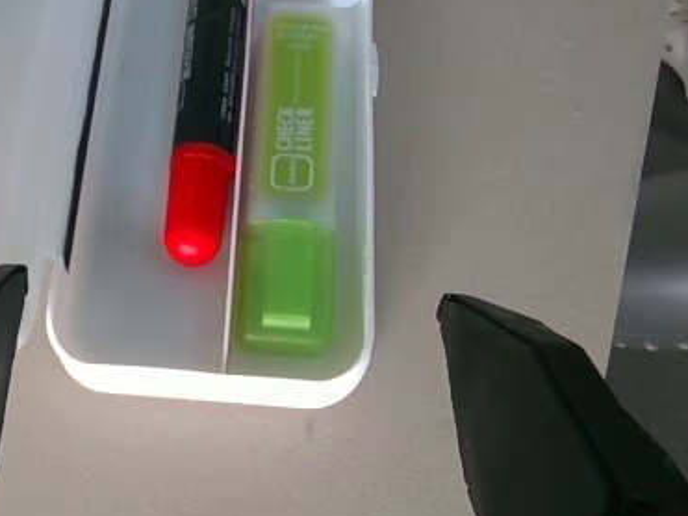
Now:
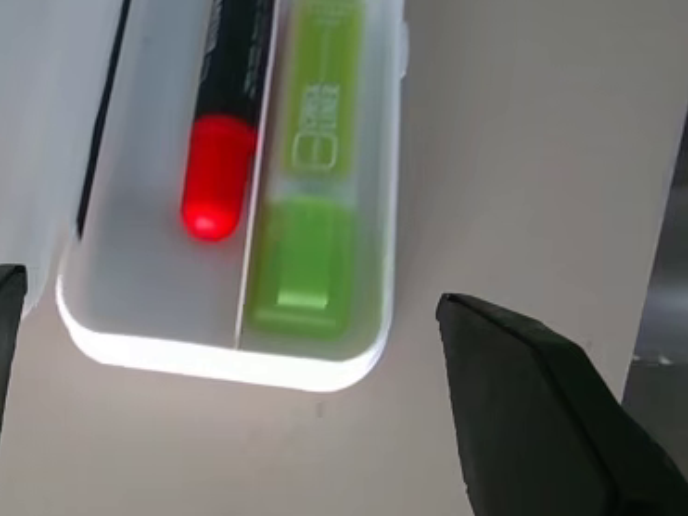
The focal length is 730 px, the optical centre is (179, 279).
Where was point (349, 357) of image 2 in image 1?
[335, 375]
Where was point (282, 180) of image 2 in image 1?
[261, 203]
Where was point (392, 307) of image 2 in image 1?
[374, 323]
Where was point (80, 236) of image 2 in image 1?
[67, 268]
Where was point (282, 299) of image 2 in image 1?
[267, 321]
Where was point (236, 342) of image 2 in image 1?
[224, 365]
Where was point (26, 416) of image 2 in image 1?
[23, 448]
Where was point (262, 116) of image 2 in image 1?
[239, 140]
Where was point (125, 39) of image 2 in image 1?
[101, 70]
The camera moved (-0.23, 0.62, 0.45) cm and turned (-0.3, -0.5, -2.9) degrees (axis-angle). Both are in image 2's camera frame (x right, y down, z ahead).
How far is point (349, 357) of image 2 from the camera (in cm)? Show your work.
Match in image 1: (335, 375)
Lens distortion: small
With the camera's turn undone = (335, 375) rotated by (0.3, 0.5, 2.9) degrees = (337, 379)
Parallax in y = 379 − 357 = 22 px
Pixels from centre = 379 − 279 = 100 px
Depth = (focal length × move down − pixels from centre × move ahead) / parallax = (730 × 0.62 − 100 × 0.45) / 22 = (452.6 − 45) / 22 = 407.6 / 22 = 18.5 cm
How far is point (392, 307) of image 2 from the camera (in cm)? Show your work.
Match in image 1: (374, 323)
Lens distortion: small
With the camera's turn undone = (374, 323) rotated by (0.3, 0.5, 2.9) degrees = (378, 329)
Parallax in y = 329 − 307 = 22 px
Pixels from centre = 329 − 279 = 50 px
Depth = (focal length × move down − pixels from centre × move ahead) / parallax = (730 × 0.62 − 50 × 0.45) / 22 = (452.6 − 22.5) / 22 = 430.1 / 22 = 19.6 cm
